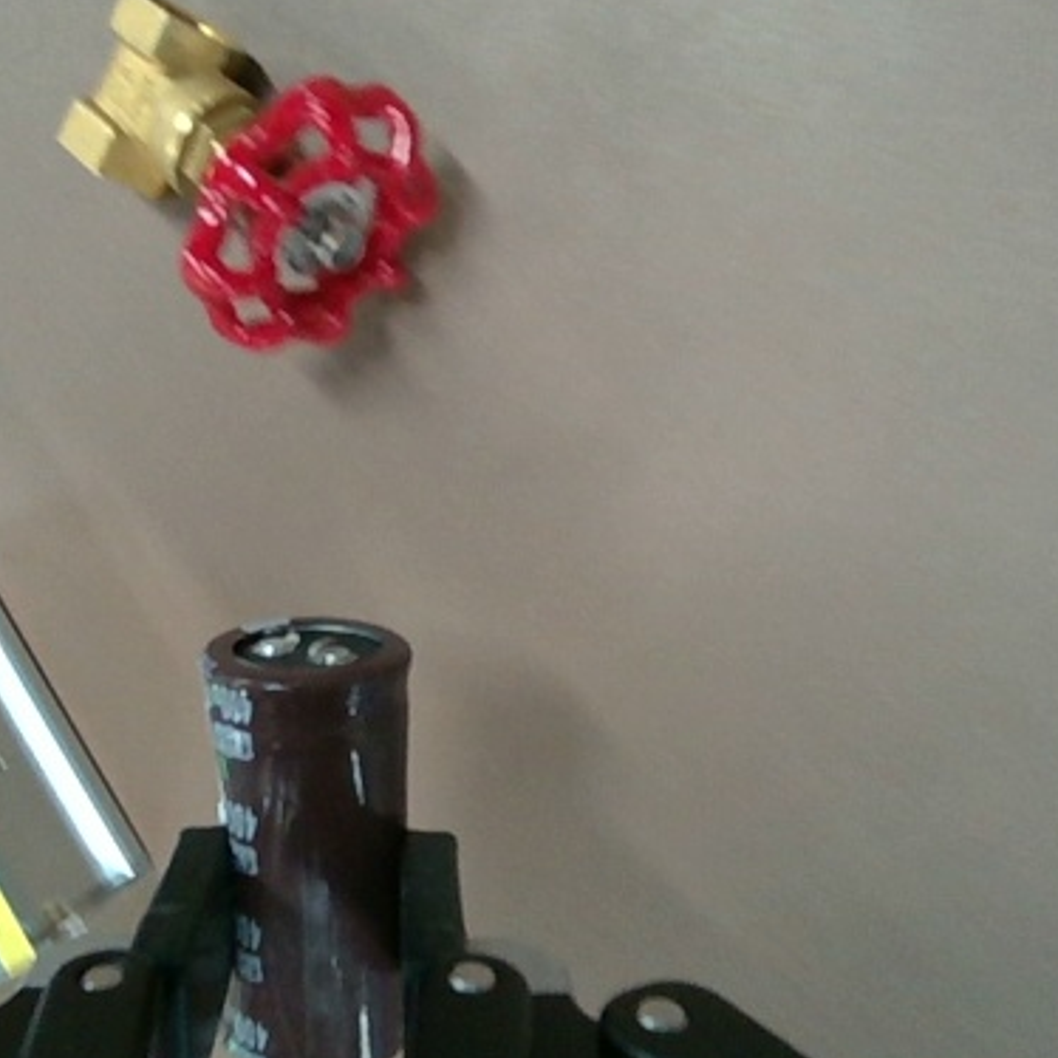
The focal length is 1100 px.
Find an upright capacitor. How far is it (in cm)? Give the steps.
Pixel: (306, 847)
Edge pixels: (229, 850), (404, 854)
Size in pixels = sqrt((404 - 229)^2 + (854 - 850)^2) = 175 px
Actual size: about 2.5 cm
Distance from the camera = focal length * actual size / size in pixels = 1100 * 2.5 / 175 = 15.7 cm
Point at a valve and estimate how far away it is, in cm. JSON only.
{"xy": [275, 196], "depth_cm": 17.7}
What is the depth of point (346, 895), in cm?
15.2
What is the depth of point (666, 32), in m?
0.193
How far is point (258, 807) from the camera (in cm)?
15.1
